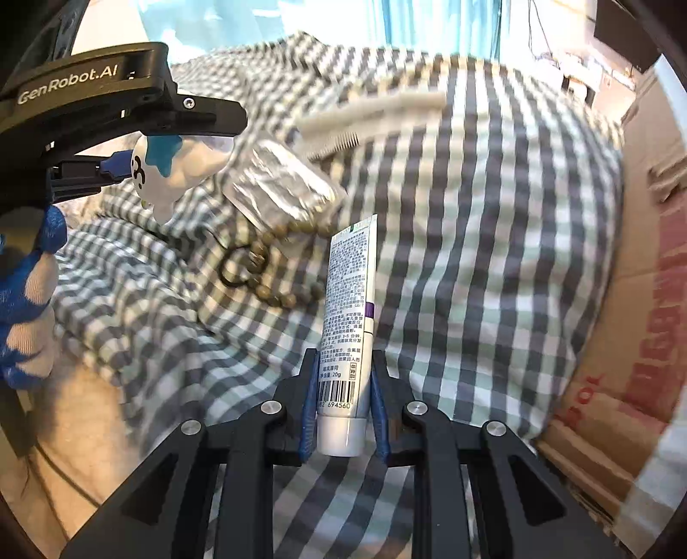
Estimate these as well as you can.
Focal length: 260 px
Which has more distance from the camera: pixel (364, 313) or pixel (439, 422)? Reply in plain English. From the camera's viewpoint, the farther of pixel (439, 422) and pixel (364, 313) is pixel (364, 313).
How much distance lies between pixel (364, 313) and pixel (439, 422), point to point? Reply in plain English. The segment joining pixel (364, 313) and pixel (439, 422) has a length of 2.0 inches.
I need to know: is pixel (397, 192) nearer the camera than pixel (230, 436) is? no
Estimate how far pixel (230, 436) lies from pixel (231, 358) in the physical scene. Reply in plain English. In the real scene, pixel (231, 358) and pixel (230, 436) are separated by 4.4 inches, point to point.
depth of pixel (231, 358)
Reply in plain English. The range from the camera to pixel (231, 358) is 6.8 inches.
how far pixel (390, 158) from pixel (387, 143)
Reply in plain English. The actual distance between pixel (390, 158) and pixel (387, 143) is close to 0.6 inches.
